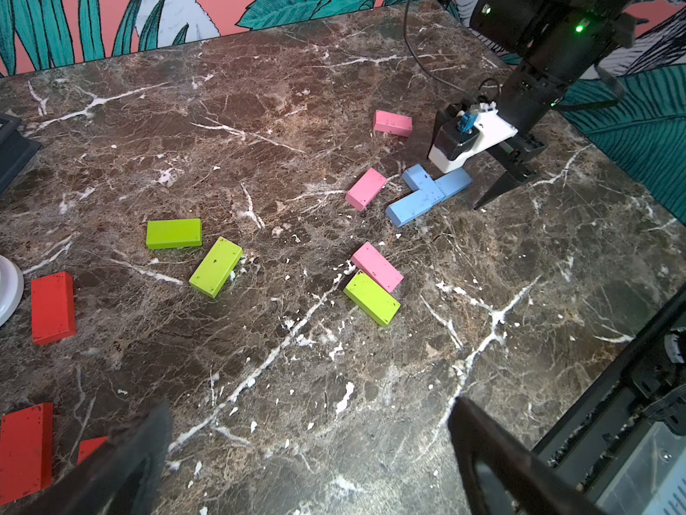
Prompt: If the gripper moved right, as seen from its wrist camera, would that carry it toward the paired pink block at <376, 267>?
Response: Yes.

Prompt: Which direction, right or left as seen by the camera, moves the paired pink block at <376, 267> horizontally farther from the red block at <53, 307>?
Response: Right.

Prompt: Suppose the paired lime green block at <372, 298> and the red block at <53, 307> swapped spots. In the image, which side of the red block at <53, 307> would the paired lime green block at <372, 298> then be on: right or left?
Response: Left.

